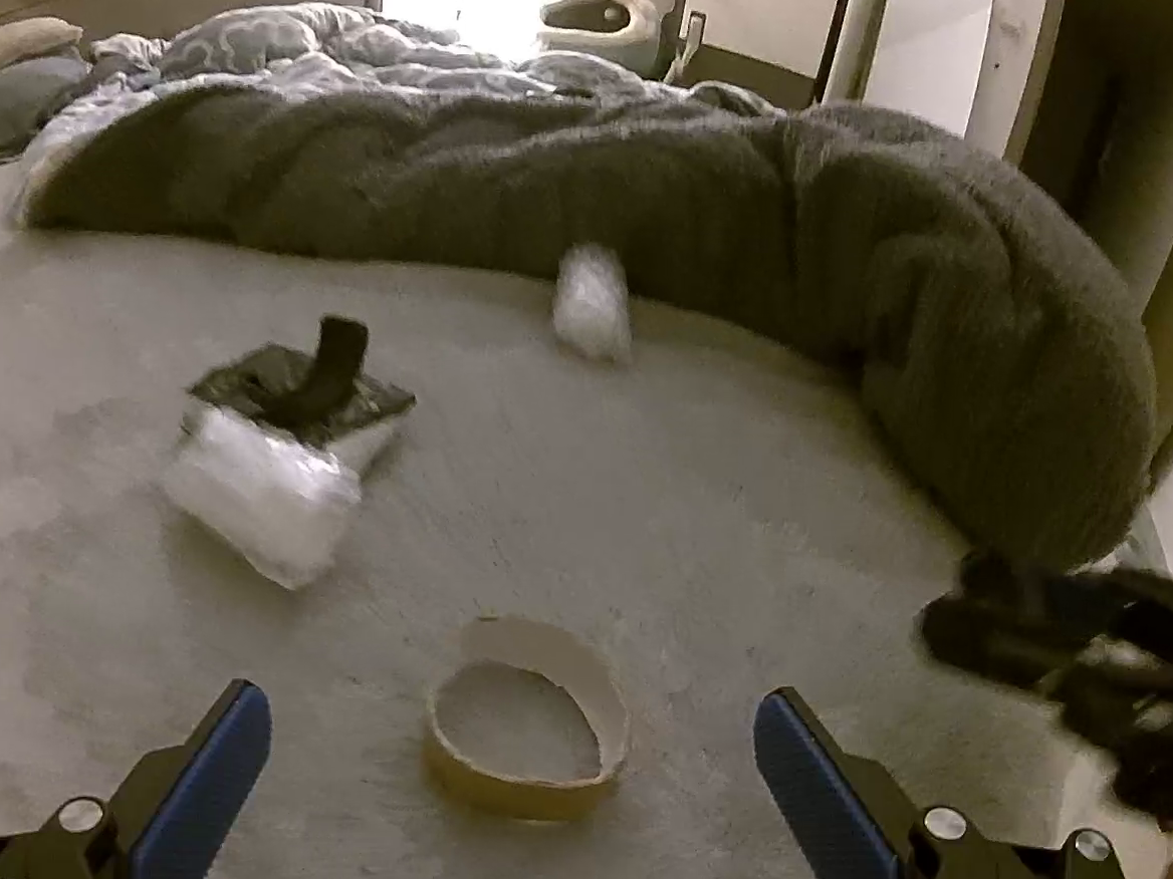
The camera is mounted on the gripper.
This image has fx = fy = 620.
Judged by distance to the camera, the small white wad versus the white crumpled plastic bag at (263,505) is farther.
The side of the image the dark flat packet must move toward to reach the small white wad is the right.
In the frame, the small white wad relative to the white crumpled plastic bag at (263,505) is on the right.
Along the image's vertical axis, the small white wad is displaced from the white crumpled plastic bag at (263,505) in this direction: up.
